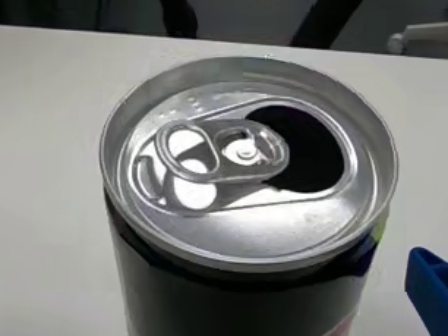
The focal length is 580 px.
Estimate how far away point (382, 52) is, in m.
1.790
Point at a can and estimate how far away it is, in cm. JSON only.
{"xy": [246, 280], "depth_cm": 8.6}
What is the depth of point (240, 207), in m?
0.093
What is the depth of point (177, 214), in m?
0.091
